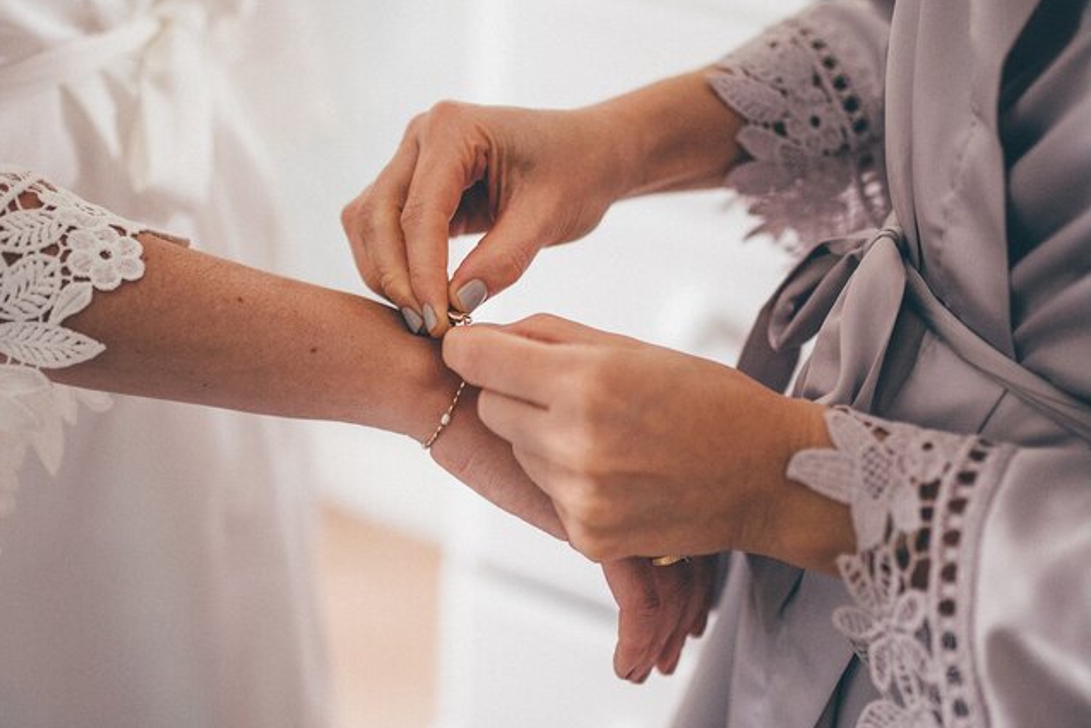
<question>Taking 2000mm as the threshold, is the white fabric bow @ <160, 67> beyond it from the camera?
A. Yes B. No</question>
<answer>B</answer>
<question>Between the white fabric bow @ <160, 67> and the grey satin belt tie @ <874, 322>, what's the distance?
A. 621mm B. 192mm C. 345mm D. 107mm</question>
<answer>C</answer>
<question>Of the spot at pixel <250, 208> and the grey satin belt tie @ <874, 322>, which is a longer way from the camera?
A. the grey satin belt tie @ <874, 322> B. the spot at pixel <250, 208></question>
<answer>B</answer>
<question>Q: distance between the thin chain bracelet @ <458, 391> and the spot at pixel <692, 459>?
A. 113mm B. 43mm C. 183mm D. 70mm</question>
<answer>A</answer>
